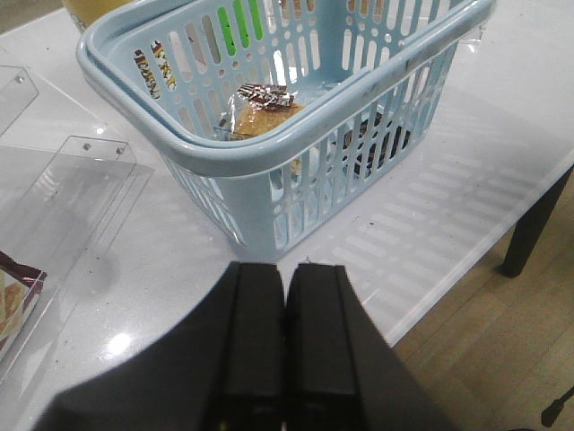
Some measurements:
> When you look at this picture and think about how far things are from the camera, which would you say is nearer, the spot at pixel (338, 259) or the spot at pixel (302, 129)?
the spot at pixel (302, 129)
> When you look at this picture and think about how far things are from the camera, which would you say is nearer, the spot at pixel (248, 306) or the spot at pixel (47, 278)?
the spot at pixel (248, 306)
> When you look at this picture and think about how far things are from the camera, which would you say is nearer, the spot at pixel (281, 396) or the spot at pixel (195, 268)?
the spot at pixel (281, 396)
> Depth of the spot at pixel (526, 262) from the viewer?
124 cm
